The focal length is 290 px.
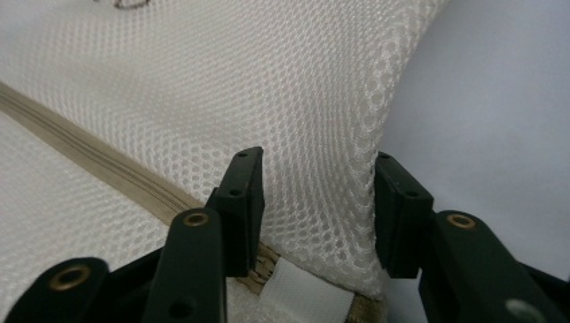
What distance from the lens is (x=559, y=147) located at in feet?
0.396

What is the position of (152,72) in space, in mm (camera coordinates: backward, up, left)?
(-175, 54, 79)

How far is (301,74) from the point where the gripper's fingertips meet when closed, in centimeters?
5.6

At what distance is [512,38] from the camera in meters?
0.142

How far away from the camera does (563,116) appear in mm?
124

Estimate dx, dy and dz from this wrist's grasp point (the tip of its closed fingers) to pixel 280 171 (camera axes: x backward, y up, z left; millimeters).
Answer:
(-8, 2, 11)

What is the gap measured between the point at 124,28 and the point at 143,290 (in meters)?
0.178

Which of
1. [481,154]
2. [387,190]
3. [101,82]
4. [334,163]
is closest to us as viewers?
[387,190]

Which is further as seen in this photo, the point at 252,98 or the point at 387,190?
the point at 252,98

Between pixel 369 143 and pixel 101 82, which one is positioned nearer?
pixel 369 143

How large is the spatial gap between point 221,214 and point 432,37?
144 mm

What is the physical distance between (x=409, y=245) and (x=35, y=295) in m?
0.078

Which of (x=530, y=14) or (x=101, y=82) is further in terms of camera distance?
(x=101, y=82)

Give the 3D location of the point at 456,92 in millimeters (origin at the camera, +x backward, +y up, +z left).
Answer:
(-139, 33, -82)

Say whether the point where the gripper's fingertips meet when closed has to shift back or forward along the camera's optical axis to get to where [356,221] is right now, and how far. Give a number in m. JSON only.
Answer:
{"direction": "back", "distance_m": 0.021}

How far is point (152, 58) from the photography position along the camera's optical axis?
0.178 meters

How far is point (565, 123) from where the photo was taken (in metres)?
0.123

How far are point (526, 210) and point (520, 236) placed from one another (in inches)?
0.42

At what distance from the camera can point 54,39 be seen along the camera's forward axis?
0.185 m

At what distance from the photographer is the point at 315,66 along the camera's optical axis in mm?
136

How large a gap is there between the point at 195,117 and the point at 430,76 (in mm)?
122

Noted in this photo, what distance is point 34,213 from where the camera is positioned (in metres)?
0.151

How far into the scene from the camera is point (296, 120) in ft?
0.429

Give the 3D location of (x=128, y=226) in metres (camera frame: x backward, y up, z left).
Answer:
(-0.129, -0.029, 0.070)

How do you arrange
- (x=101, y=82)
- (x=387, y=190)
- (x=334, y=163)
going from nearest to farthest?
(x=387, y=190)
(x=334, y=163)
(x=101, y=82)

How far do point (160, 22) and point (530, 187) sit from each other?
21.4 centimetres

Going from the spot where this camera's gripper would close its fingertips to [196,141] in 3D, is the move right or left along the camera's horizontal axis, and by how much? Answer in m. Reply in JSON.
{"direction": "left", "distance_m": 0.051}
